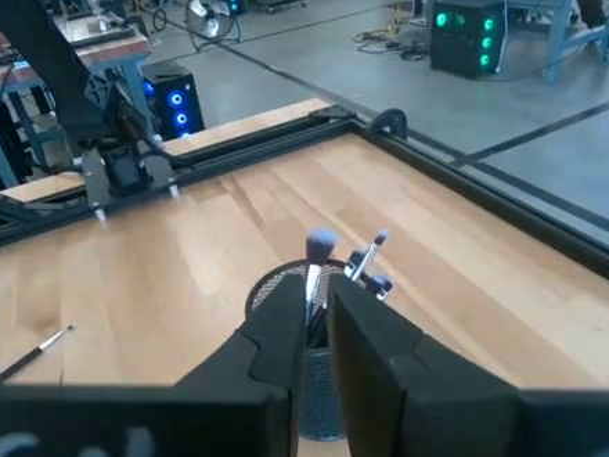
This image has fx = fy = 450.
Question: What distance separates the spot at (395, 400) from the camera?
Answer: Approx. 6.5 centimeters.

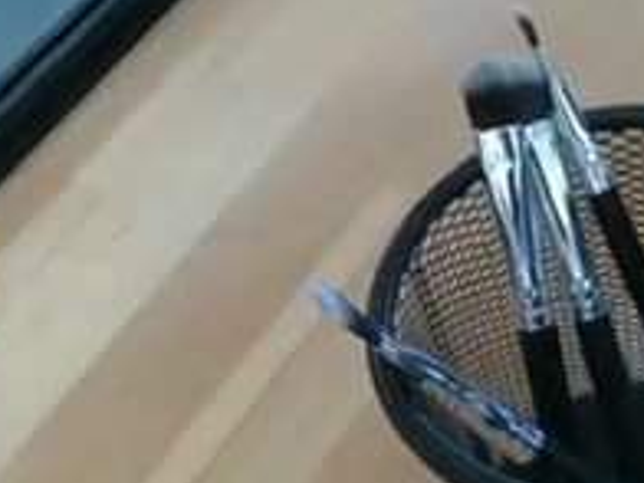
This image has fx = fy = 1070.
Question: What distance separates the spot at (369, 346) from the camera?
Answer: Approx. 19.4 centimeters.

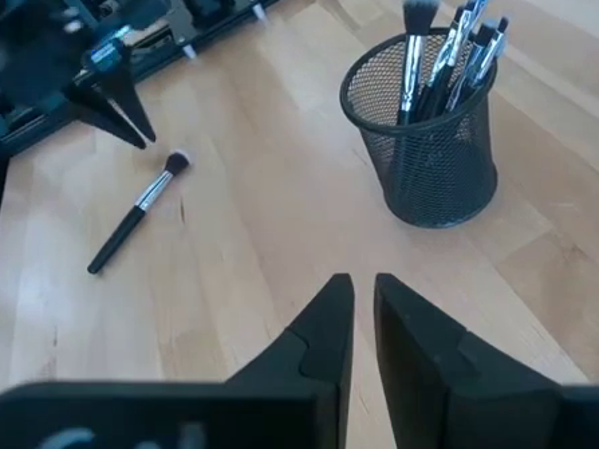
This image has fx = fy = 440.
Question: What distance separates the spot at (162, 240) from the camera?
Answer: Approx. 42.1 centimeters.

